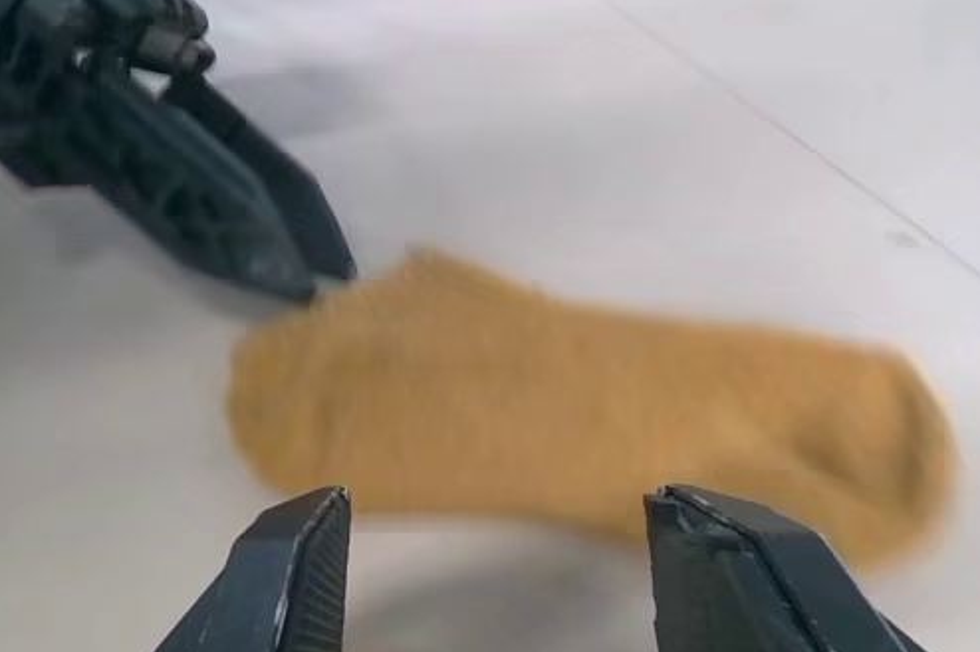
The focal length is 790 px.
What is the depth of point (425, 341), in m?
0.208
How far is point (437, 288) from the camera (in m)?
0.221
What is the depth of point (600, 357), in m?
0.210
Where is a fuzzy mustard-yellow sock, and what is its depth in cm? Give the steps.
Pixel: (439, 389)
Edge pixels: (234, 363), (952, 446)
Span in the image = √((952 - 234)² + (446 - 363)²) = 723 px
Real span ≈ 18.1 cm
Distance = focal length × real span / span in the image = 790 × 18.1 / 723 = 19.8 cm
